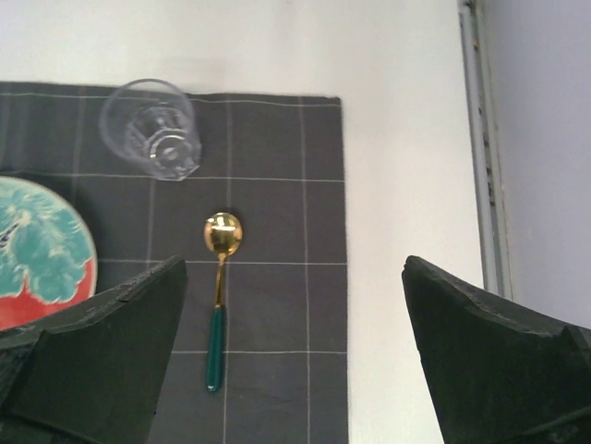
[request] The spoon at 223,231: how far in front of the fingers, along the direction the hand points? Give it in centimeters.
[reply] 15.4 centimeters from the fingertips.
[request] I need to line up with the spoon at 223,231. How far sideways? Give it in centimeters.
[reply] Roughly 7.8 centimeters to the left for the spoon at 223,231.
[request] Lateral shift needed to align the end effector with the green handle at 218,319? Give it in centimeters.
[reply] 8.3 centimeters to the left, more or less.
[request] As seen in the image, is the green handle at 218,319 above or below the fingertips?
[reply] In the image, the green handle at 218,319 is below the fingertips.
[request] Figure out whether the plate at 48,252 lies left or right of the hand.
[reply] Left, judging by the image.
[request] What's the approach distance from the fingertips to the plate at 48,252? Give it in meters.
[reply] Around 0.133 meters forward.
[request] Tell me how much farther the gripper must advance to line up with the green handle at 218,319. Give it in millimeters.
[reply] Looks like 79 millimeters.
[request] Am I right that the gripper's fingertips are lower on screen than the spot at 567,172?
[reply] Yes.
